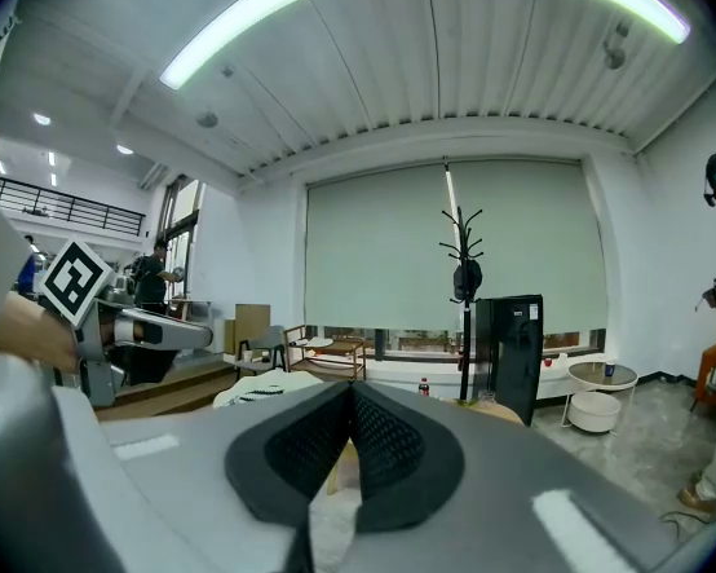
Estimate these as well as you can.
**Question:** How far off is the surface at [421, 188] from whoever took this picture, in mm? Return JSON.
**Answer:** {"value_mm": 1795}

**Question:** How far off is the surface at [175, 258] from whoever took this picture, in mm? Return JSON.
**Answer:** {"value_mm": 3505}

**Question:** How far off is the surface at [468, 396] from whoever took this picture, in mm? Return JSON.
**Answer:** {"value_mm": 1411}

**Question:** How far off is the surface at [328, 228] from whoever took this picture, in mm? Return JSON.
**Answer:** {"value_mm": 2106}

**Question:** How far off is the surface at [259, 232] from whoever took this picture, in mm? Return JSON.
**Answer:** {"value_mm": 2220}

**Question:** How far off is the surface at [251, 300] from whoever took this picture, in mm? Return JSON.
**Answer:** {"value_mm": 2223}

